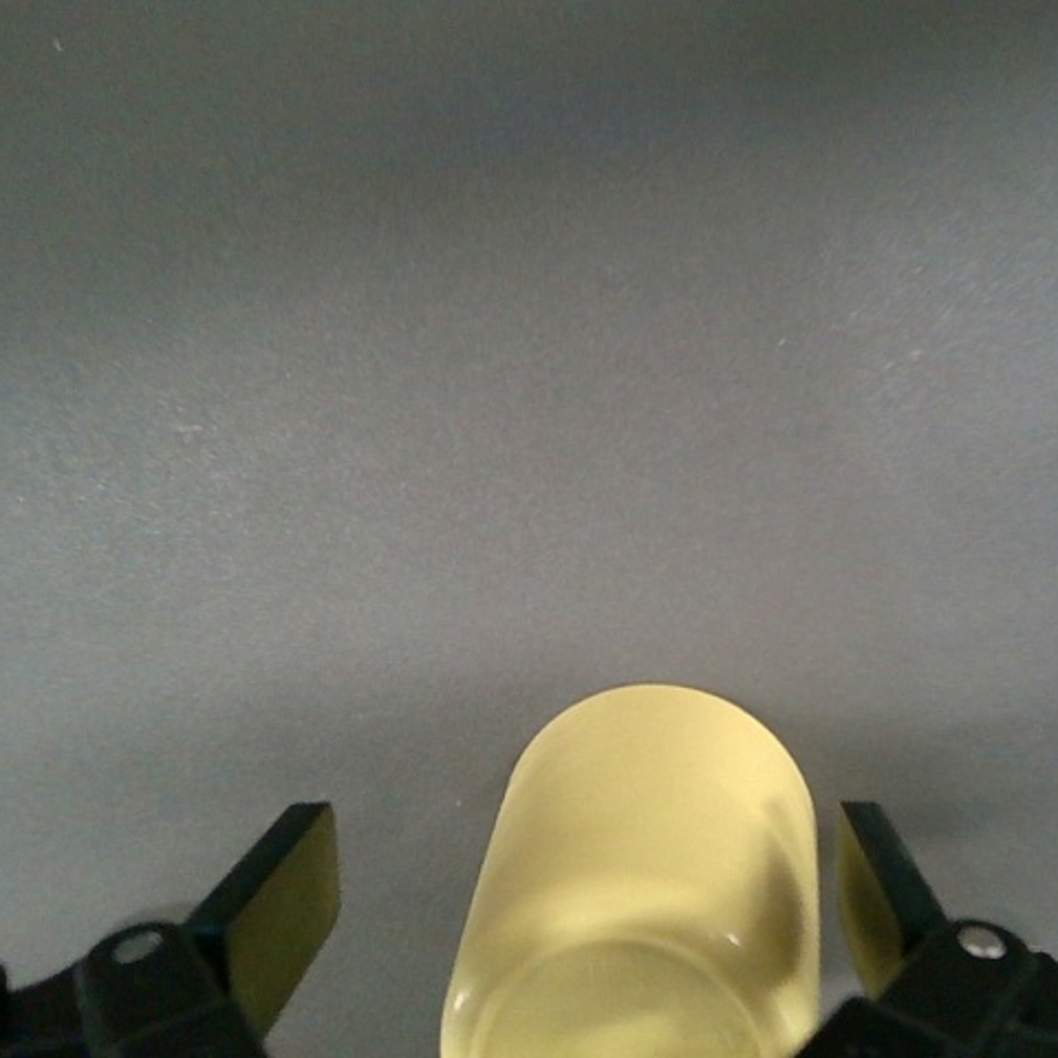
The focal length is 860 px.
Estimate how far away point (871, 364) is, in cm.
19.7
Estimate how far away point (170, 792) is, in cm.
21.0
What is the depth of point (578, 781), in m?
0.162
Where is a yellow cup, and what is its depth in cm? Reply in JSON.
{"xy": [646, 924], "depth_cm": 12.2}
